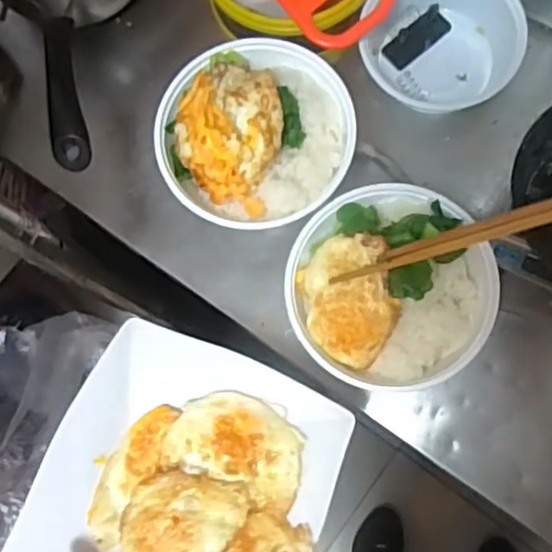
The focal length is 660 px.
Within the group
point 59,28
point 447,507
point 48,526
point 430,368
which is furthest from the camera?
point 447,507

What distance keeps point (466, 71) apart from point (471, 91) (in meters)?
0.02

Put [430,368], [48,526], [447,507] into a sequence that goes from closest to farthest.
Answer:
[48,526] < [430,368] < [447,507]

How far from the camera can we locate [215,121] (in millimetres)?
544

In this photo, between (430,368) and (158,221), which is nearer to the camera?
(430,368)

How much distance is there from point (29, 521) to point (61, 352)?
152mm

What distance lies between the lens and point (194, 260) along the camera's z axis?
63.8 centimetres

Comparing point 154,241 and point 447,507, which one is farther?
point 447,507

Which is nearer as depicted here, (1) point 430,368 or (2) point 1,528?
(2) point 1,528

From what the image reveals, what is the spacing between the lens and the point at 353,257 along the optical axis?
50.0 cm

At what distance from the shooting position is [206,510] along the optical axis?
1.542ft

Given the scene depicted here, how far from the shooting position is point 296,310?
537mm

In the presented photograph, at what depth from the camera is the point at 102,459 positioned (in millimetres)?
490

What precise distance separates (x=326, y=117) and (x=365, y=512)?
97.6cm

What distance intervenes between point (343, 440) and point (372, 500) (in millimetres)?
915

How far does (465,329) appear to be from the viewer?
539 millimetres

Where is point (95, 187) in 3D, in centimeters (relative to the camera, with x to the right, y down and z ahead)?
(-17.2, -8.3, 64.9)

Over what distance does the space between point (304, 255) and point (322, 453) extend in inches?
6.26

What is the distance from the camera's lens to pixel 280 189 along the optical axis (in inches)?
21.97

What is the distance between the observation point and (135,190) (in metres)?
0.66

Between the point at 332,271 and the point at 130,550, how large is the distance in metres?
0.25

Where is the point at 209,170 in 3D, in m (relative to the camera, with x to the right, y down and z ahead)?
(-0.054, -0.086, 0.556)

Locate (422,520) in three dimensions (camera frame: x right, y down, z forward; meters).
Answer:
(0.298, 0.497, 1.307)
